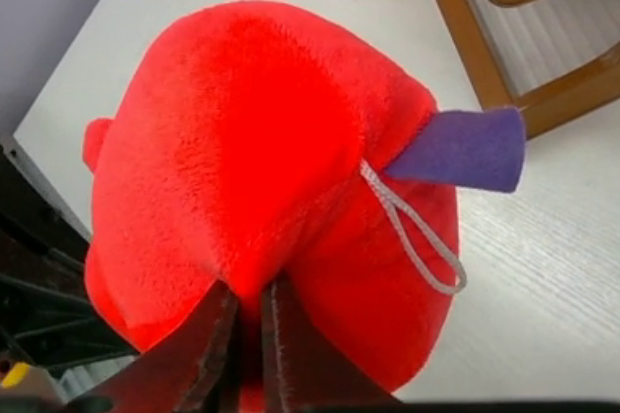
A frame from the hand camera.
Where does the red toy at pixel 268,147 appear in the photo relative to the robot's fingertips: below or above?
Above
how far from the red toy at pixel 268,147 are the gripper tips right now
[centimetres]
Around 3.3 cm
